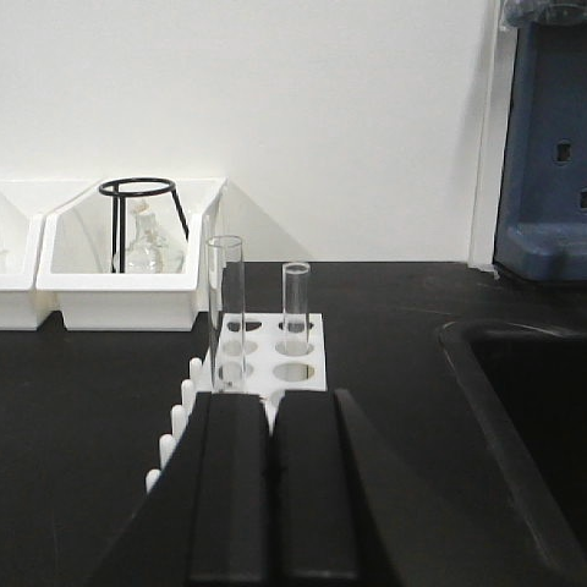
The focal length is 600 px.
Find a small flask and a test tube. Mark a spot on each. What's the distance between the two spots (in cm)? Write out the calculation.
Small flask: at (151, 253), depth: about 66.8 cm
Test tube: at (295, 272), depth: about 33.5 cm
Difference across the image: about 14.5 cm
Depth difference = 66.8 - 33.5 = 33.3 cm
Distance = sqrt(difference across the image^2 + depth difference^2) = sqrt(14.5^2 + 33.3^2) = 36.3 cm
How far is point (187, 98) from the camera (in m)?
0.74
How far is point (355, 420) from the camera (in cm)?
10.3
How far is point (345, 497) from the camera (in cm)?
8.7
